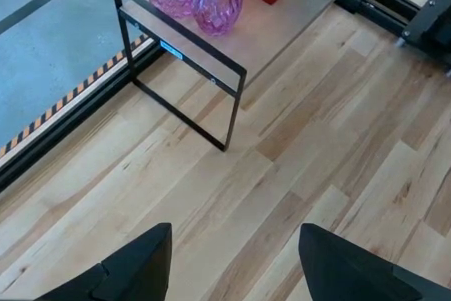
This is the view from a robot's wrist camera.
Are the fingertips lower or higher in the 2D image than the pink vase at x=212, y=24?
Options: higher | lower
lower
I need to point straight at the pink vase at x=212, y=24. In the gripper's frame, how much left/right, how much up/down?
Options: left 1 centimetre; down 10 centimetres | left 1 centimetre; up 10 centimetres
left 1 centimetre; up 10 centimetres
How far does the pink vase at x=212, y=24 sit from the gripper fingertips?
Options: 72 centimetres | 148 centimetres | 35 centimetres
35 centimetres
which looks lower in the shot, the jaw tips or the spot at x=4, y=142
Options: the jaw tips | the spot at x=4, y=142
the jaw tips
